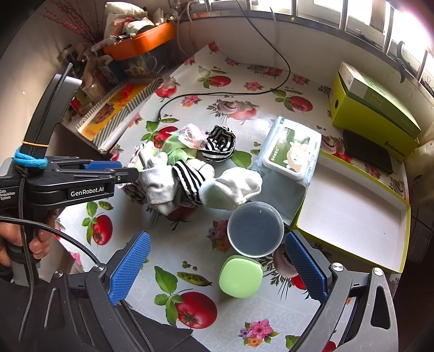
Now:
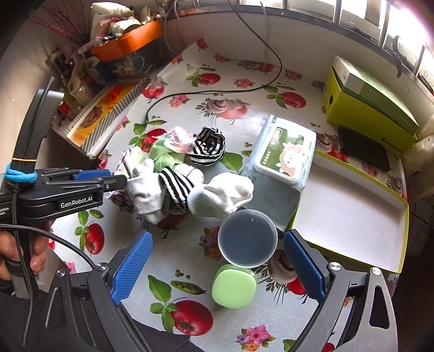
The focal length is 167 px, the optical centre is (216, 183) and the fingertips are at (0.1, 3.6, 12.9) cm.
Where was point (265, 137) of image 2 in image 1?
[274, 136]
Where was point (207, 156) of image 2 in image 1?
[218, 153]
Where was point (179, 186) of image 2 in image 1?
[191, 179]
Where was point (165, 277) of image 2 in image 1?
[172, 268]
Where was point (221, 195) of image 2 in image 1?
[232, 187]
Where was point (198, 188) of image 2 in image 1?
[210, 181]
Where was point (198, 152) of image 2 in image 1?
[209, 148]
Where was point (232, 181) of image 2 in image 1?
[242, 174]
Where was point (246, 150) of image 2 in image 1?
[255, 149]
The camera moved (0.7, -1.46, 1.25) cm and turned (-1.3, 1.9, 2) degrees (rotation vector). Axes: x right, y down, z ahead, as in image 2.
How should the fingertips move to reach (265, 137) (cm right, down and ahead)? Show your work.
In image 1: (274, 136)
Lens distortion: small
Without the rotation = (274, 136) rotated by (1.3, -1.9, -2) degrees = (267, 131)
Shift in y = 131 - 137 = -6 px, too small to triangulate
Depth by eye: about 23.4 cm
Right of the camera: about 7.3 cm
Down from the camera: about -6.9 cm
Offset = (right, down, depth) - fingertips = (7.3, -6.9, 23.4) - (0.1, 3.6, 12.9) = (7.2, -10.5, 10.5) cm
If I closed now, would that point be between the fingertips? no
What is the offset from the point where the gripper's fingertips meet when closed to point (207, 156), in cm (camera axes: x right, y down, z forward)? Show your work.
In image 1: (218, 153)
Lens distortion: small
Without the rotation = (218, 153) rotated by (1.3, -1.9, -2) degrees = (211, 149)
Shift in y = 149 - 156 = -7 px, too small to triangulate
Depth by eye: about 25.5 cm
Right of the camera = (x - centre x) * depth / focal length = (207 - 216) * 25.5 / 167 = -1.4 cm
Down from the camera = (y - centre y) * depth / focal length = (156 - 183) * 25.5 / 167 = -4.1 cm
Offset = (right, down, depth) - fingertips = (-1.4, -4.1, 25.5) - (0.1, 3.6, 12.9) = (-1.5, -7.7, 12.6) cm
If I closed now, would that point be between the fingertips? no
